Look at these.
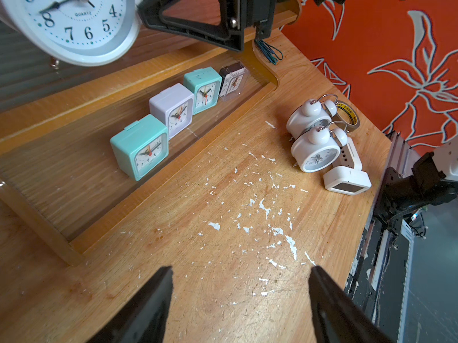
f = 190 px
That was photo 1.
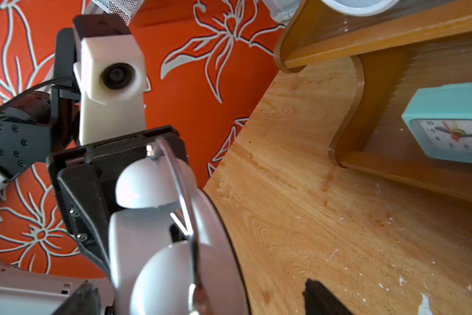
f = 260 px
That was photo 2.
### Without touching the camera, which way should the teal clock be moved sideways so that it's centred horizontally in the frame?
left

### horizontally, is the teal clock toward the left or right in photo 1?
left

